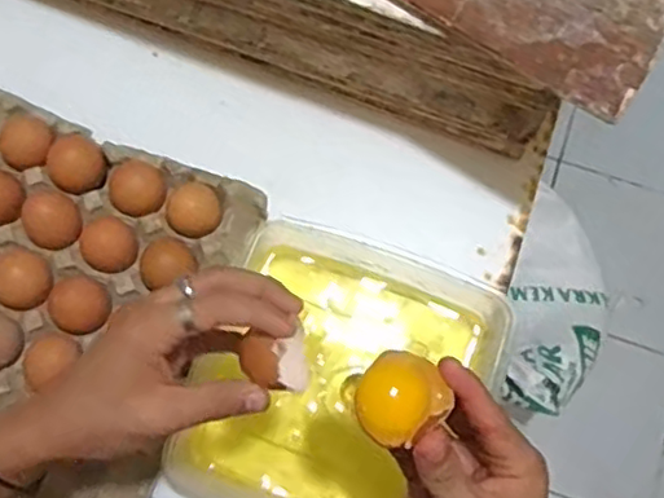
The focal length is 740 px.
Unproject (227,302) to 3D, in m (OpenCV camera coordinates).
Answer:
(-0.052, 0.026, 0.362)

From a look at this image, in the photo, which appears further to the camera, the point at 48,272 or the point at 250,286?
the point at 48,272

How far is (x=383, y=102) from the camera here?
60.0 cm

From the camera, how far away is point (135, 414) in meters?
0.35

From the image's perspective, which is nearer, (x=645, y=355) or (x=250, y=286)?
(x=250, y=286)

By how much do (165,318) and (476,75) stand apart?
30.4cm

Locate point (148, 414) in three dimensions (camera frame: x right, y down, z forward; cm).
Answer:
(-8.9, 8.0, 35.3)

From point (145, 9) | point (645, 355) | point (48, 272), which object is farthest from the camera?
point (645, 355)

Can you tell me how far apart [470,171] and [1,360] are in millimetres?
396

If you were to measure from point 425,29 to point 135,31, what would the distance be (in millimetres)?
281

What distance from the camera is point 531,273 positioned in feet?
4.04

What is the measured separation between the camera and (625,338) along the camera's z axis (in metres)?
1.36

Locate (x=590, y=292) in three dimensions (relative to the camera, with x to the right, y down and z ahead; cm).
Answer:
(40.1, 6.8, 120.5)

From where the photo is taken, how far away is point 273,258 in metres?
0.57

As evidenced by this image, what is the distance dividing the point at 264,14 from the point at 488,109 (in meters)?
0.19

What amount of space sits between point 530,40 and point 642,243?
3.423ft

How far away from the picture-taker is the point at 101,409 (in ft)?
1.14

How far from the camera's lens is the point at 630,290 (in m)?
1.39

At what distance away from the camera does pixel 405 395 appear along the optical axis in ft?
1.18

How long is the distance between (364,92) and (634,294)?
3.157 feet

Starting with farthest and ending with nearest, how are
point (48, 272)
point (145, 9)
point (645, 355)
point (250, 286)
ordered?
point (645, 355) → point (145, 9) → point (48, 272) → point (250, 286)

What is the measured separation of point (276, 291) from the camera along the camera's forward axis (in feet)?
1.23

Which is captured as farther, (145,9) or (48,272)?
(145,9)
